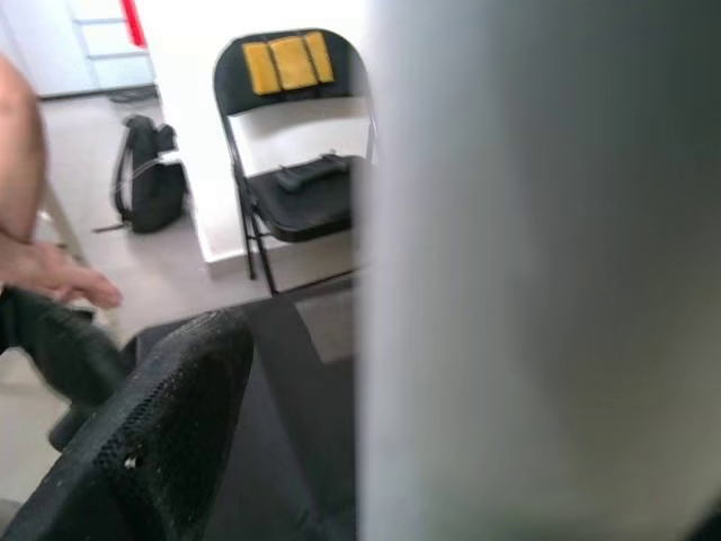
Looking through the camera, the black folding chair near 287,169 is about 107.3 cm away.
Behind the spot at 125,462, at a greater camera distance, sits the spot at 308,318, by 20.1 cm.
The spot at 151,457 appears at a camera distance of 6.3 cm.
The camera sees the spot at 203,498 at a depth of 7.3 cm.
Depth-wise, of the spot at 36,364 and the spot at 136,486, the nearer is the spot at 136,486.
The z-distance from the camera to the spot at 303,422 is 21.1 cm.
